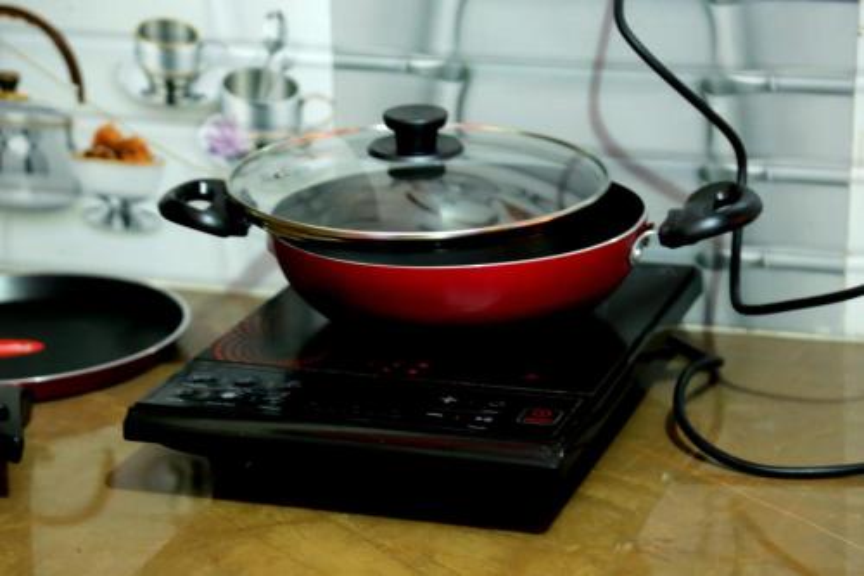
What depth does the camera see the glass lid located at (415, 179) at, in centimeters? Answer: ~145.6 centimeters.
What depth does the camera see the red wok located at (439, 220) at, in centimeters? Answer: ~141.5 centimeters.
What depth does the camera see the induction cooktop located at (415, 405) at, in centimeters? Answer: ~135.8 centimeters.
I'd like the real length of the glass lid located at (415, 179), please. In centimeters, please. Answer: ~24.3 centimeters.
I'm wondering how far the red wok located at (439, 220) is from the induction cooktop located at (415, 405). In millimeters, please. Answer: ~127 millimeters.
